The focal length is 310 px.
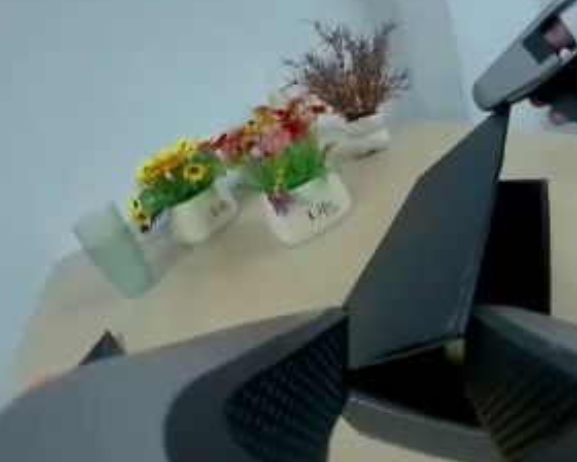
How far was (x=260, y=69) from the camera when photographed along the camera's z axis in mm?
852

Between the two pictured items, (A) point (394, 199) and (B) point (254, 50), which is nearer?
(A) point (394, 199)

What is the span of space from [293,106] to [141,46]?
1.963 feet

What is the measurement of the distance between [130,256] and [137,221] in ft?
0.22

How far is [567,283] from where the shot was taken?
0.20m

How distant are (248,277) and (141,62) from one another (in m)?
0.65

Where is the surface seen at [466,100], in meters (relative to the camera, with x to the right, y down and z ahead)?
(0.572, -0.431, 0.847)

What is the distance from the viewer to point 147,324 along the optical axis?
0.45 metres

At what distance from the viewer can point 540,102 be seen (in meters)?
0.16

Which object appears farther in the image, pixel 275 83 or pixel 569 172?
pixel 275 83

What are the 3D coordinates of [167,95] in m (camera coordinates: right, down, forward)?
(-0.334, -0.335, 0.803)

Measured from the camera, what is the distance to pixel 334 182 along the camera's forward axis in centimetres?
44.7

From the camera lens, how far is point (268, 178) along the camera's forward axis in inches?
16.47

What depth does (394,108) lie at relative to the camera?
1046 millimetres

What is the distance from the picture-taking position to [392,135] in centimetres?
66.2

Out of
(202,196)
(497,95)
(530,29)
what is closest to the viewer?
(530,29)

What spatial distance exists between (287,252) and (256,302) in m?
0.09
